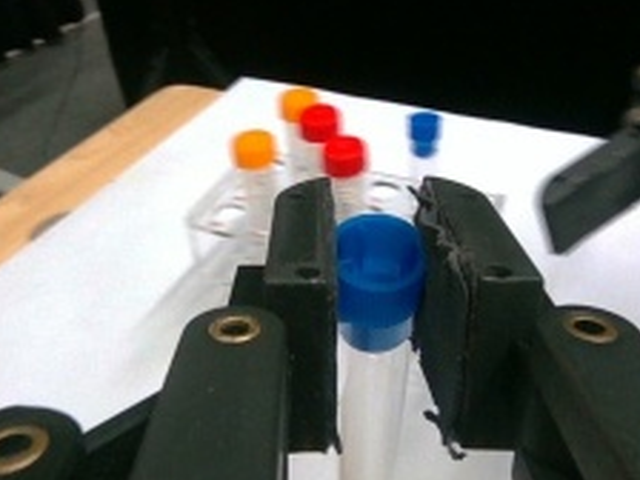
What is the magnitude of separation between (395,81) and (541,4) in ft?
0.976

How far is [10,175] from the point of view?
160.9 cm

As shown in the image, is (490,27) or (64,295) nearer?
(64,295)

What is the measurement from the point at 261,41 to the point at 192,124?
2.550 ft

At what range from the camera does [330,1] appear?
3.615 ft

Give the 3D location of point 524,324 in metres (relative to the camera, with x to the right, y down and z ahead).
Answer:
(0.022, 0.009, 0.067)

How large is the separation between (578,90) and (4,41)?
6.898ft

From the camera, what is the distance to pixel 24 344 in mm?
367

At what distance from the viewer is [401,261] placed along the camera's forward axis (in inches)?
3.50

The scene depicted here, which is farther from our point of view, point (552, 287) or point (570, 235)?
point (552, 287)

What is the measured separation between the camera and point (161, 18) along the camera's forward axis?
1406 millimetres

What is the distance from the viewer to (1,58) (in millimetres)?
2243

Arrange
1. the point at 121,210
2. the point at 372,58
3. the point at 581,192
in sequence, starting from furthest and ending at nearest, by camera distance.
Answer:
the point at 372,58 > the point at 121,210 > the point at 581,192

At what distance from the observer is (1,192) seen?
5.161ft

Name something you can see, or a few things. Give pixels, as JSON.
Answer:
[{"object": "clear plastic rack", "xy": [230, 204]}, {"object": "clear blue-capped test tube", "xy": [372, 370]}]

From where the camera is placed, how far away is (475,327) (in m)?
0.068

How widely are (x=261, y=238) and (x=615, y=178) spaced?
0.177m

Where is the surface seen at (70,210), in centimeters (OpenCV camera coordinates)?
(-20.4, -2.5, 50.3)
